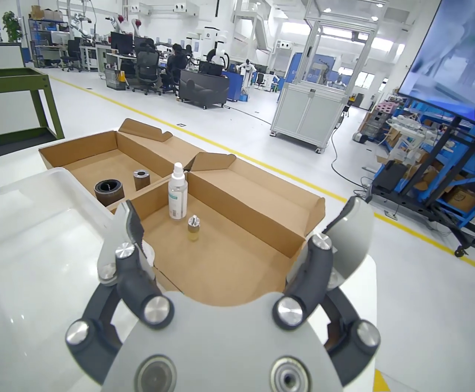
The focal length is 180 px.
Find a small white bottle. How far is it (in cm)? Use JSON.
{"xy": [177, 185], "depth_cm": 35.8}
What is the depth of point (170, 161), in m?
0.489
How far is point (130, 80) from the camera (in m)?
3.771
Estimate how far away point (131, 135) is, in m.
0.609
